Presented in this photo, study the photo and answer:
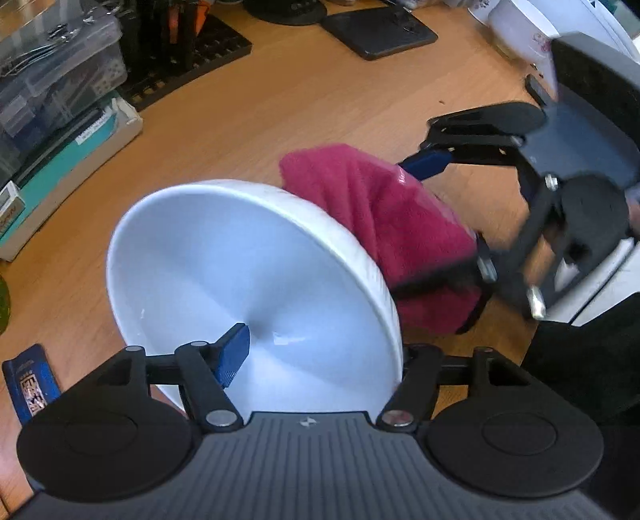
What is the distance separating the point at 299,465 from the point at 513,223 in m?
0.280

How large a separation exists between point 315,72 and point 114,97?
6.73 inches

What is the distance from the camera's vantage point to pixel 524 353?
208 millimetres

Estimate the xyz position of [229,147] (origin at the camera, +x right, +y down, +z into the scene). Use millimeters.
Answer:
(-63, -78, 191)

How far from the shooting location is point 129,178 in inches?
6.69

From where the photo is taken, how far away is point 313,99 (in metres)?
0.216

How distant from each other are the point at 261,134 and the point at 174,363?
16.9 cm

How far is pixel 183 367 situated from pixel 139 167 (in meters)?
0.159

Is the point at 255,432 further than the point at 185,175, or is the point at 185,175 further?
the point at 185,175

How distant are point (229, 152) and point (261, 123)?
3.4cm

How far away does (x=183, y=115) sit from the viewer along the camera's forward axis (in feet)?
0.616

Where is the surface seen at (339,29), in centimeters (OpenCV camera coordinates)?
(2.0, -23.7, 23.9)

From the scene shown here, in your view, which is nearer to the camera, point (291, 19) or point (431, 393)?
point (431, 393)

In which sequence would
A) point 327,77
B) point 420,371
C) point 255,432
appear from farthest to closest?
point 327,77, point 420,371, point 255,432

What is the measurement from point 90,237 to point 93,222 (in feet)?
0.034

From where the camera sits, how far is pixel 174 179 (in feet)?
0.585

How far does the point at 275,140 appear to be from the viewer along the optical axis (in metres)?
0.200

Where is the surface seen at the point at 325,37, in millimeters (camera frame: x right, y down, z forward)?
(6, -227, 242)

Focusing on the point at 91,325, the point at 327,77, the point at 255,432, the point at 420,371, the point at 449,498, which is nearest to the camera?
the point at 449,498

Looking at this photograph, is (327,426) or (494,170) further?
(494,170)

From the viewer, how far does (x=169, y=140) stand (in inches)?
7.15

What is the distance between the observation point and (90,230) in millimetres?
157

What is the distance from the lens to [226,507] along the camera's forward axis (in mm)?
34
